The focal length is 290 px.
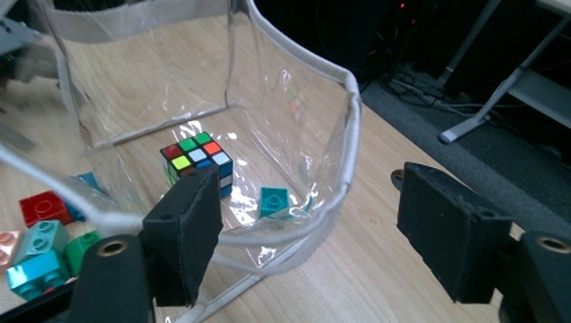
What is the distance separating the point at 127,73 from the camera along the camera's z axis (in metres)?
0.47

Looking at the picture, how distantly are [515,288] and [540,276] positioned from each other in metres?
0.01

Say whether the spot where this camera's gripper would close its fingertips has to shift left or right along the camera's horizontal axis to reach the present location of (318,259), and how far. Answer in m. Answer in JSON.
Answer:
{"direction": "right", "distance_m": 0.027}

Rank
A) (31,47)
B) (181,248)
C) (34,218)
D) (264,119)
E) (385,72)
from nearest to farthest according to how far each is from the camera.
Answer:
(181,248) < (34,218) < (31,47) < (264,119) < (385,72)

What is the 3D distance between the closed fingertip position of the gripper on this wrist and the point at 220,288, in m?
0.21

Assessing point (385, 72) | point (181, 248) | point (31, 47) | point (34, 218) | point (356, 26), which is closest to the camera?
point (181, 248)

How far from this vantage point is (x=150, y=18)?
0.29m

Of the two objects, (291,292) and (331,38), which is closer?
(291,292)

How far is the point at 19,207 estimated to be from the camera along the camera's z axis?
0.29 metres

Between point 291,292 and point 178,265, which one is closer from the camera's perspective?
point 178,265

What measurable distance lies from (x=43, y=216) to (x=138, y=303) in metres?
0.30

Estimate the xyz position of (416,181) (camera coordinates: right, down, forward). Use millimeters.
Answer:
(38, 6, 84)

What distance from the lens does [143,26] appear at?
0.925 ft

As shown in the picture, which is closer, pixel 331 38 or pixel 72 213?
pixel 72 213

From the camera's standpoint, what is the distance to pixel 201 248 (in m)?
0.08

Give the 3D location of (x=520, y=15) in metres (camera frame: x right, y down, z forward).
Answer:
(1.229, -0.763, 1.522)

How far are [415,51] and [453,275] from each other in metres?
2.31

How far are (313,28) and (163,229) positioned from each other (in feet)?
6.04

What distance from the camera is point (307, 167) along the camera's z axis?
405 millimetres

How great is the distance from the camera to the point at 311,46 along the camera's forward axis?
1786 mm

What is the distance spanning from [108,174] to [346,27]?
154.9 centimetres

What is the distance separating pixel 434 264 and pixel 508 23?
2.04m

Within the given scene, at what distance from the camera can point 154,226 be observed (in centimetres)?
6.4

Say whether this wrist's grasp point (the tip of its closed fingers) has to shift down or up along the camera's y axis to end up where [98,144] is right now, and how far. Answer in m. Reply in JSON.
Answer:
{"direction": "up", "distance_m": 0.027}

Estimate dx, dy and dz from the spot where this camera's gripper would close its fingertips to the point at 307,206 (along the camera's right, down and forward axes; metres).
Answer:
(0.019, 0.049, 0.247)

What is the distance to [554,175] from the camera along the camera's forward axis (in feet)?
5.25

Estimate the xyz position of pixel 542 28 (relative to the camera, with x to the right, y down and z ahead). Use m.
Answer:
(1.318, -0.681, 1.498)
